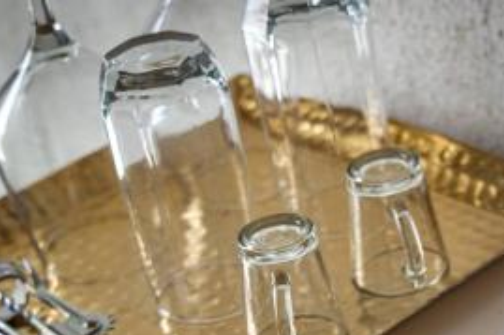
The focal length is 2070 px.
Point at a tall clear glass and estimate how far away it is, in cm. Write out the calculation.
Position in the image: (180, 171)
Edge pixels: (154, 36), (207, 320)
Apparent span = √((207 - 154)² + (320 - 36)²) = 289 px
Real span ≈ 14.2 cm
Distance = focal length × real span / apparent span = 2070 × 14.2 / 289 = 101.7 cm
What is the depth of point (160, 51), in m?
0.97
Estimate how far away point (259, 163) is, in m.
1.12
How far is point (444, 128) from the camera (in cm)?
107.8
